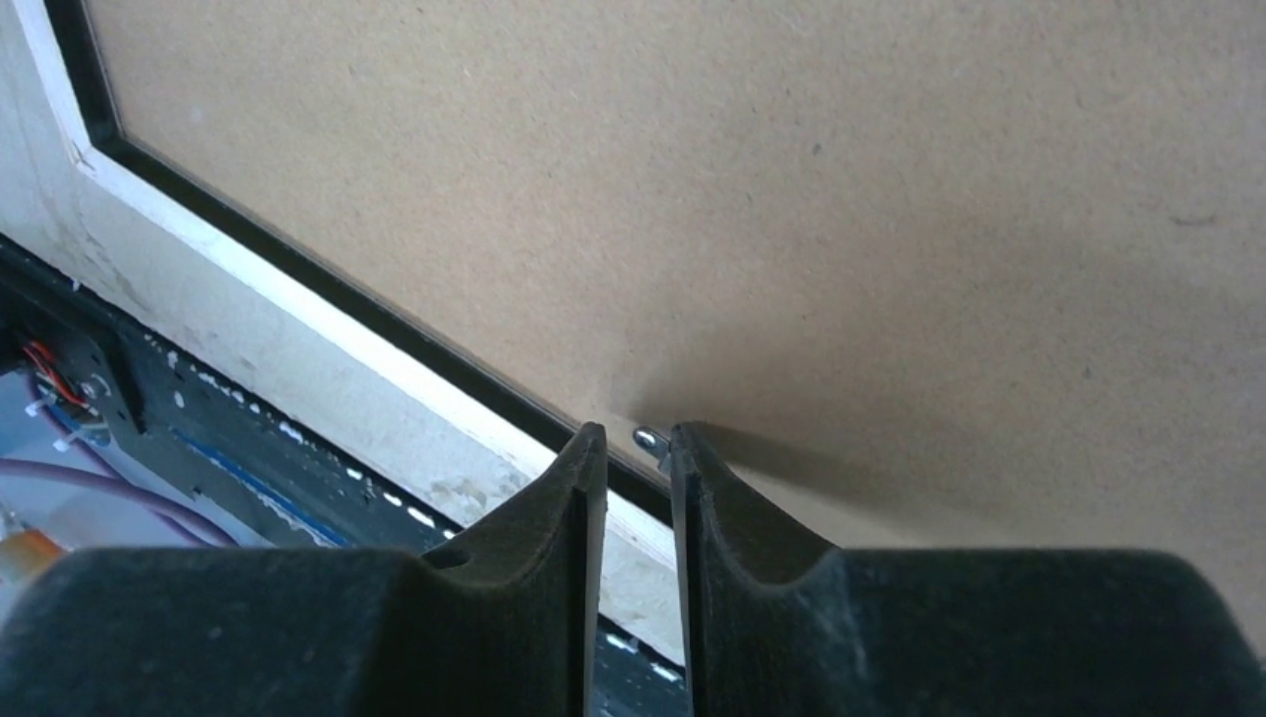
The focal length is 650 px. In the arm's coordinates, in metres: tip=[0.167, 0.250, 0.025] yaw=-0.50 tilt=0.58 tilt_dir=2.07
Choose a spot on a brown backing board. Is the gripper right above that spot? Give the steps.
Brown backing board: pixel (863, 230)
Where the gripper would land: (654, 416)
Gap right in the image ≈ 0.040 m
Gap up in the image ≈ 0.055 m
Image right, in the arm's axes = (cos(yaw), sin(yaw)) = (cos(-0.50), sin(-0.50)) = (0.878, -0.479)
Image up, in the arm's axes = (-sin(yaw), cos(yaw)) = (0.479, 0.878)
Move = gap right · image right + gap up · image up = 0.040 · (0.878, -0.479) + 0.055 · (0.479, 0.878) = (0.061, 0.029) m
Target = tip + move = (0.167, 0.250) + (0.061, 0.029) = (0.228, 0.279) m
Length of the move = √(0.061² + 0.029²) = 0.068 m
Lined up (within 0.02 m)? 0.068 ≥ 0.02, so no
